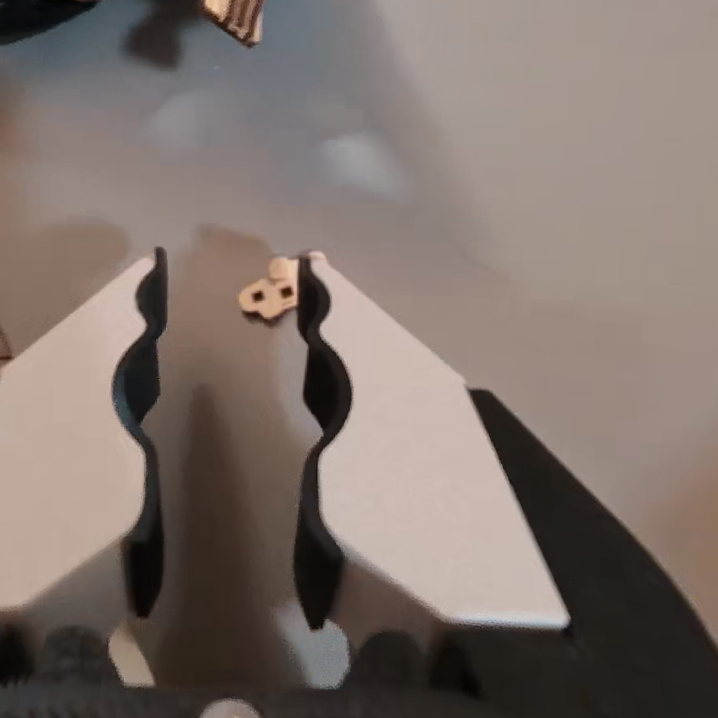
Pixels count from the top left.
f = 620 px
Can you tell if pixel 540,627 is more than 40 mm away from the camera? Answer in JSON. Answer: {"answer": true}
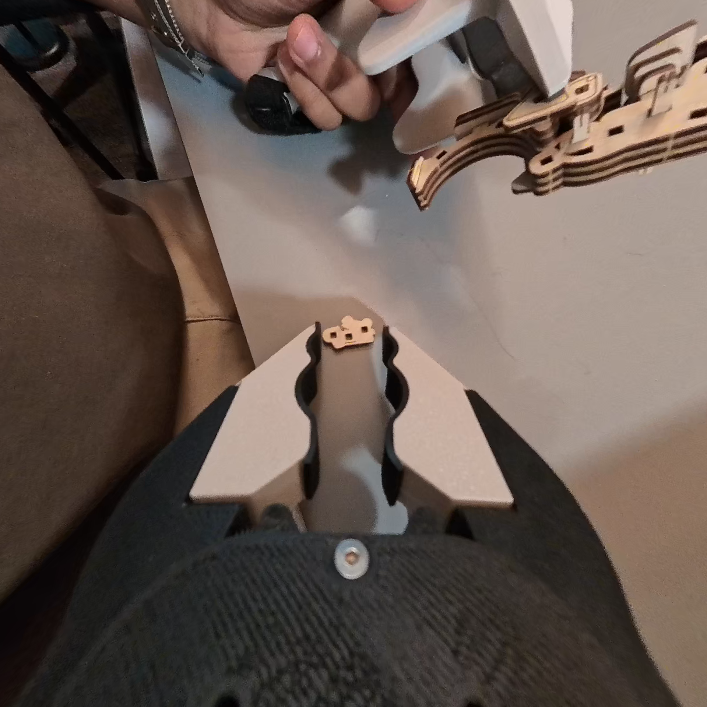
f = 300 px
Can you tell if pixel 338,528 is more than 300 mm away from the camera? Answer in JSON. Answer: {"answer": false}
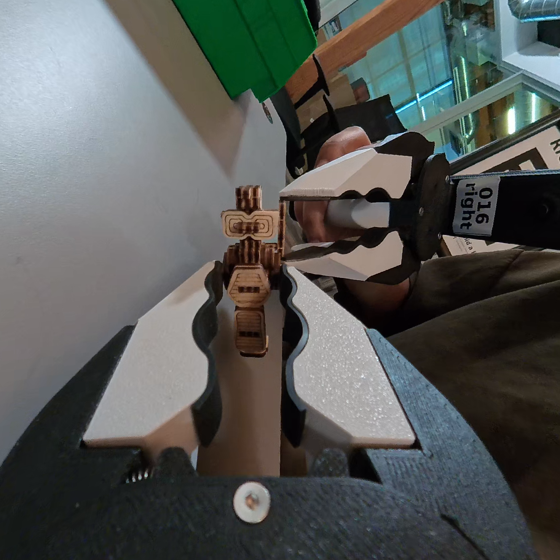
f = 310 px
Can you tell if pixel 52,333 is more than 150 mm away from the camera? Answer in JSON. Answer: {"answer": false}
